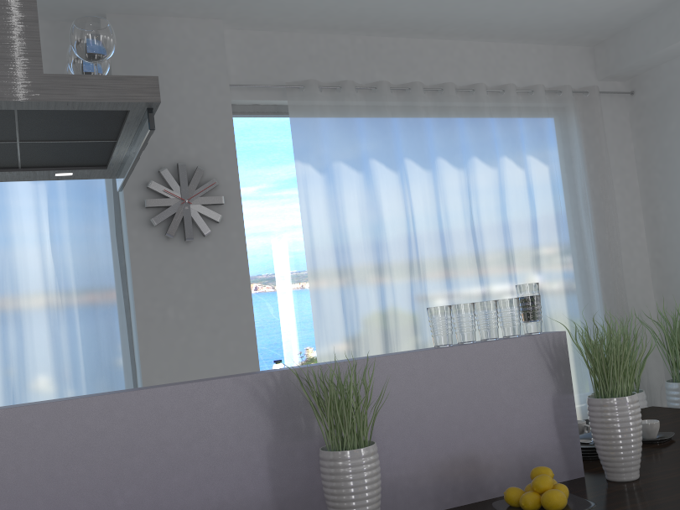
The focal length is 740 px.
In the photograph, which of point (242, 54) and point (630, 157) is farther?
point (630, 157)

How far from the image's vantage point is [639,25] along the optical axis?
598cm

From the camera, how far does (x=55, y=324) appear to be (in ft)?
14.6

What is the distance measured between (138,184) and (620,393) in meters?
3.40

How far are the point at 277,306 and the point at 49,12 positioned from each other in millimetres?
2374

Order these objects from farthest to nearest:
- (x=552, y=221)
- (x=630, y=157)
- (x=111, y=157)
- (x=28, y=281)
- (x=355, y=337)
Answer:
(x=630, y=157) > (x=552, y=221) > (x=355, y=337) > (x=28, y=281) > (x=111, y=157)

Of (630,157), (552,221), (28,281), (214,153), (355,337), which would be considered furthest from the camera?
(630,157)

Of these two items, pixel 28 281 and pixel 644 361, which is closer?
pixel 28 281

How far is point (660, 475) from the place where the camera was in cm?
216

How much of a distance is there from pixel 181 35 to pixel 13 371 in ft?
7.75

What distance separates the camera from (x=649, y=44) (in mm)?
5901

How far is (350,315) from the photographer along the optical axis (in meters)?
5.22

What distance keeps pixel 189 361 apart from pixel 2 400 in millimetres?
1090

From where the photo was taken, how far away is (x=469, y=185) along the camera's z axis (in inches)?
226

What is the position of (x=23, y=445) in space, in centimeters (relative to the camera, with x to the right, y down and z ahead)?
(-72, 43, 168)

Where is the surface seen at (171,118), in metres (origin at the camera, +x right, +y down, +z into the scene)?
(-1.09, -0.88, 4.83)

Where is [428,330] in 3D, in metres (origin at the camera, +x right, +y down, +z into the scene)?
(0.65, 0.56, 5.46)

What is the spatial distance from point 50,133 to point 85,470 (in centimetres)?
99

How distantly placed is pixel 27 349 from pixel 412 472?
3166 mm

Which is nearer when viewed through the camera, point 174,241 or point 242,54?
point 174,241

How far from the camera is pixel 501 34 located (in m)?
5.93

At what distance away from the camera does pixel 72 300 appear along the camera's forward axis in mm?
4564

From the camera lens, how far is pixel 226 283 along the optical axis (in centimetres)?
483
